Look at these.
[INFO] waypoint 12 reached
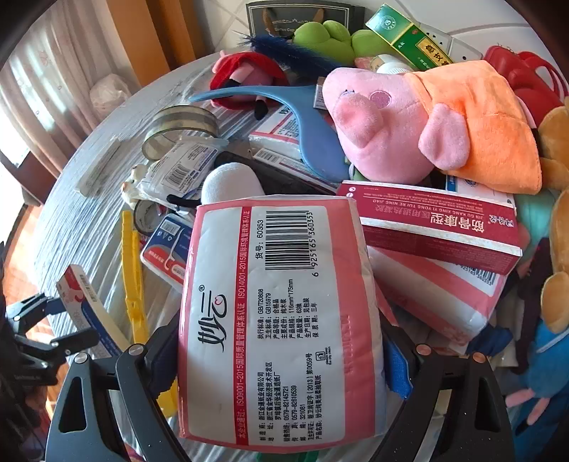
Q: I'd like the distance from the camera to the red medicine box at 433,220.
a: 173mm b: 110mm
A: b
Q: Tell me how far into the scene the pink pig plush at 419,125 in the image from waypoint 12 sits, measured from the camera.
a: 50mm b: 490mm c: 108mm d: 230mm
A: c
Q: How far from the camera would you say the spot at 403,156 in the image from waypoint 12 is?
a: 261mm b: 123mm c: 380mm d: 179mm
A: b
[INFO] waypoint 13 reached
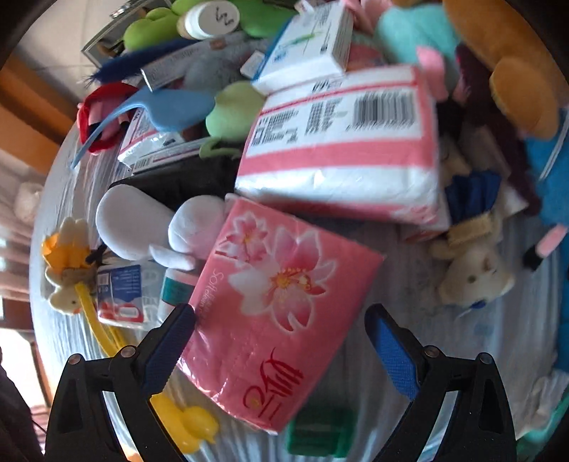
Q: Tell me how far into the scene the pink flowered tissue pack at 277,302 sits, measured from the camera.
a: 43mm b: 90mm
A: b
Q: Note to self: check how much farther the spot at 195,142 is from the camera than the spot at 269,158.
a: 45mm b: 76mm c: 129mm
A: a
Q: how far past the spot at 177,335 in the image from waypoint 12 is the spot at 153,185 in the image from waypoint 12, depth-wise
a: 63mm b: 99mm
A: b
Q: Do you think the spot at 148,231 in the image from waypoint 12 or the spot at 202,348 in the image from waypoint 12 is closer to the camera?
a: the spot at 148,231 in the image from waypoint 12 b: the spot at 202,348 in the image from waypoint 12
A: b
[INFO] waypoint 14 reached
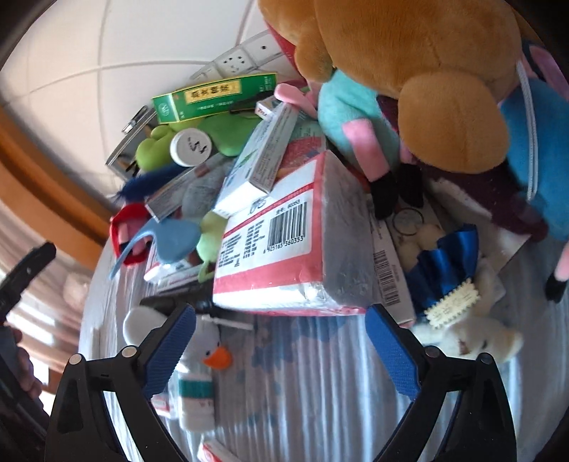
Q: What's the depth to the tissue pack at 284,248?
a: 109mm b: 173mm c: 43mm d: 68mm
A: a
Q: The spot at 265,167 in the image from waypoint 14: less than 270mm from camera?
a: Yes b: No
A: a
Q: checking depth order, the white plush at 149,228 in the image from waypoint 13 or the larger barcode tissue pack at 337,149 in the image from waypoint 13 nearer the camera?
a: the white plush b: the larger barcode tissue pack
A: b
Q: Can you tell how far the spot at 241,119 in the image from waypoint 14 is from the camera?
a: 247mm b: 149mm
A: a
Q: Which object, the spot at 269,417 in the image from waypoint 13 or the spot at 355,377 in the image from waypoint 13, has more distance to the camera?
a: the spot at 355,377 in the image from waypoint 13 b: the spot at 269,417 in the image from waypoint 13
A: a
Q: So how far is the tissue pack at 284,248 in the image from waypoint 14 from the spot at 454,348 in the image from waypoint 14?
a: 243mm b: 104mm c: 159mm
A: b
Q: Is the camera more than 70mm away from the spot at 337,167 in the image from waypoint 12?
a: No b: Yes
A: b
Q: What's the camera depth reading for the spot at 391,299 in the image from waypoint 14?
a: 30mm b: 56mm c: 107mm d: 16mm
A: c
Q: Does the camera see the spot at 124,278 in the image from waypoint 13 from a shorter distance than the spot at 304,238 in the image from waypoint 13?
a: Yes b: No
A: b
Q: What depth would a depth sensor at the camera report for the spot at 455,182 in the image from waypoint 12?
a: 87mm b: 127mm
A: b
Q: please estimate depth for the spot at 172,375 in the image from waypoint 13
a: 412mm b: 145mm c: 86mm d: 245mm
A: b
